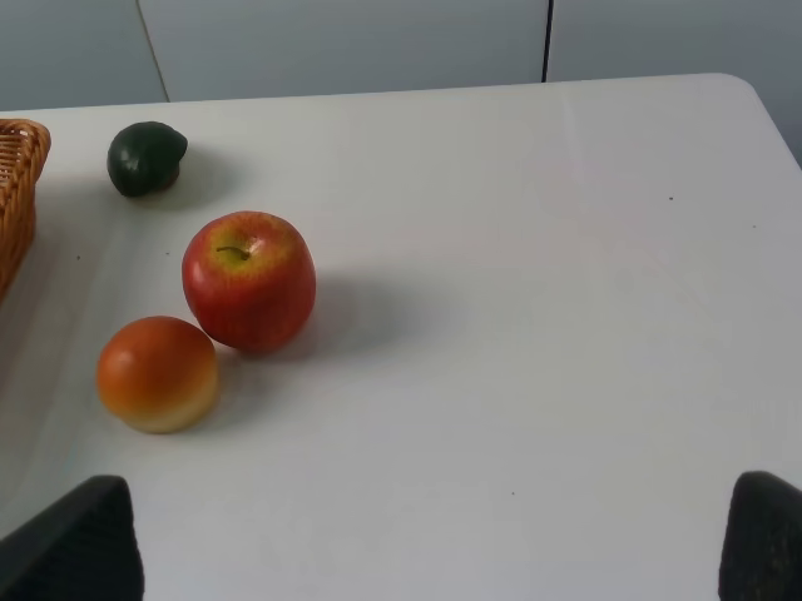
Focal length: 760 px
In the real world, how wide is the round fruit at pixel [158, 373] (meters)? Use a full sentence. The round fruit at pixel [158, 373] is approximately 0.065m in width.
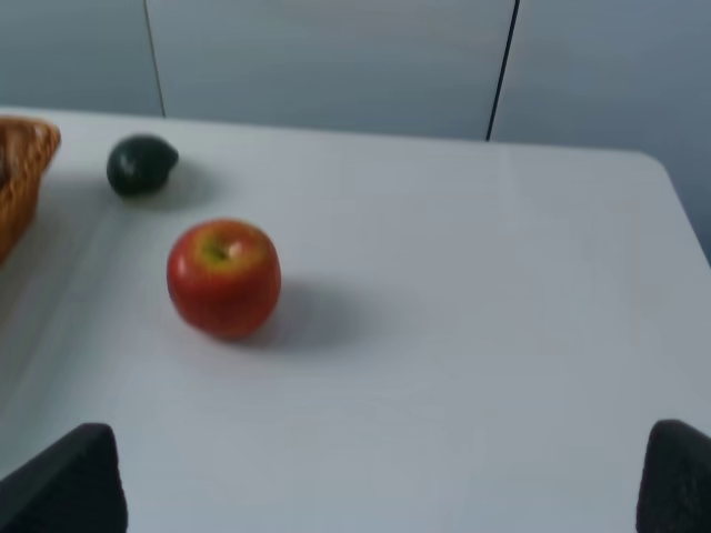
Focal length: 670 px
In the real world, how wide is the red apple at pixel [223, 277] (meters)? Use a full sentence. The red apple at pixel [223, 277] is approximately 0.075m in width.
